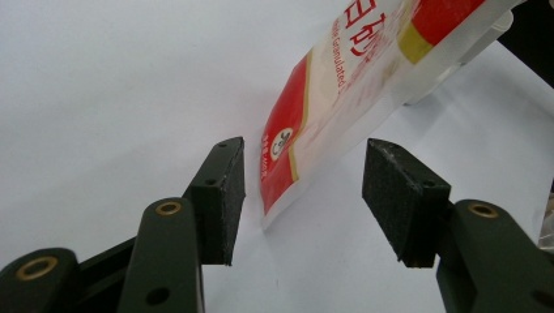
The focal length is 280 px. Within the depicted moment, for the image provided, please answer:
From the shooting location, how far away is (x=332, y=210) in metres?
0.21

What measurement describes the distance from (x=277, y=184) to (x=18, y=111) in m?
0.16

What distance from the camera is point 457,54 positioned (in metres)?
0.07

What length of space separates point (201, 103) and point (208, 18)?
0.327ft

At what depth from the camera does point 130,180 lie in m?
0.17

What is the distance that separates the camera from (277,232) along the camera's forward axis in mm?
184

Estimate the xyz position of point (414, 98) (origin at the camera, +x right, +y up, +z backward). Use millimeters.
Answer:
(144, 61, -296)

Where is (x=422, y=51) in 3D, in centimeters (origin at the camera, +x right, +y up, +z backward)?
(3.9, 2.9, -7.6)

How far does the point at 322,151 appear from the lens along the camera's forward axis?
11.9 centimetres

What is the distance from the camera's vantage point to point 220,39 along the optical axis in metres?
0.25

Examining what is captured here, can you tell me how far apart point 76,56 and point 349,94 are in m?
0.19

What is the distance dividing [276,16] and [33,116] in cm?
23.4

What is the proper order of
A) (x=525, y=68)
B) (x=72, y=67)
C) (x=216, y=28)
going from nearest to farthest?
1. (x=72, y=67)
2. (x=216, y=28)
3. (x=525, y=68)

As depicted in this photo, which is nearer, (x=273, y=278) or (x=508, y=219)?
(x=508, y=219)

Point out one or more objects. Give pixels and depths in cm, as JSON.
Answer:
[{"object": "pouch", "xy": [340, 98], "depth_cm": 12.8}]

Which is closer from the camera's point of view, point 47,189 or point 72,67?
point 47,189

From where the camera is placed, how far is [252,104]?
0.23 m

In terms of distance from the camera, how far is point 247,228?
178 mm
